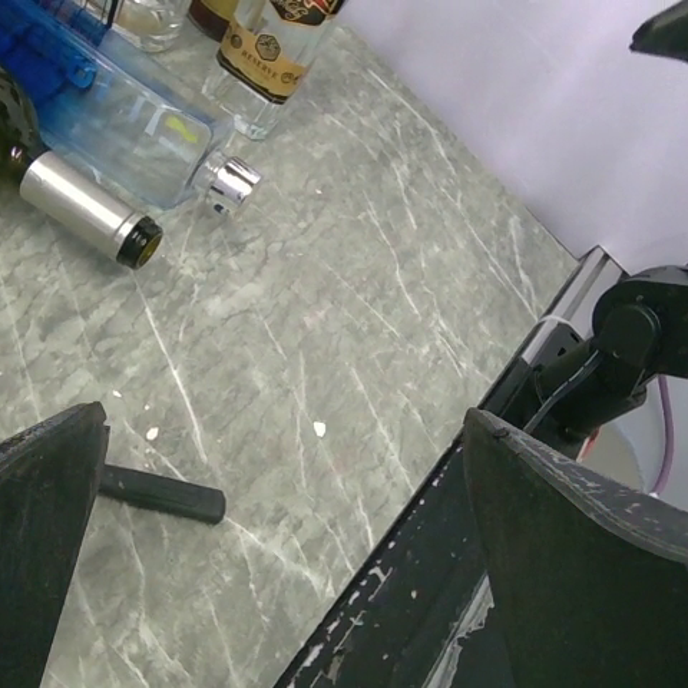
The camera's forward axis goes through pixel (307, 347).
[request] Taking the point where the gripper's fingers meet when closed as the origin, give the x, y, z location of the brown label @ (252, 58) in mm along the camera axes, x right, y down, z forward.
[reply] (-34, -230, 303)
